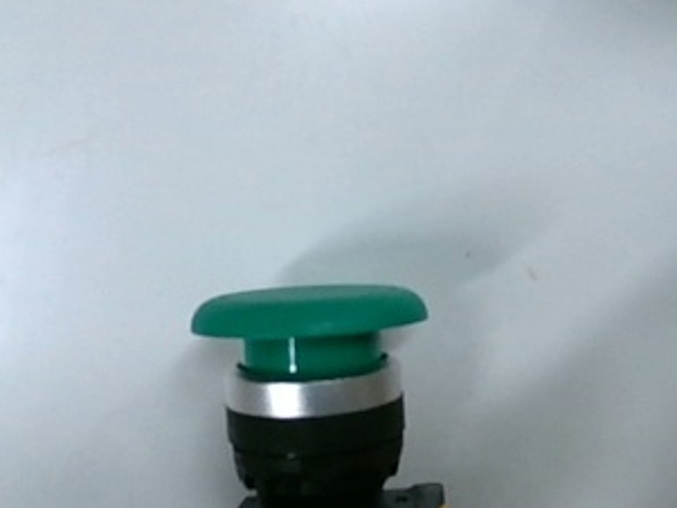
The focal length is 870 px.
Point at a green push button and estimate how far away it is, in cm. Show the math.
Location: (307, 333)
Edges: (194, 332), (381, 332)
Apparent span = 381 - 194 = 187 px
Real span: about 2.9 cm
Depth = focal length * real span / apparent span = 870 * 2.9 / 187 = 13.5 cm
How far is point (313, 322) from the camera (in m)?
0.131
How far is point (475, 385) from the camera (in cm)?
17.7
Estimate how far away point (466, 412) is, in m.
0.177
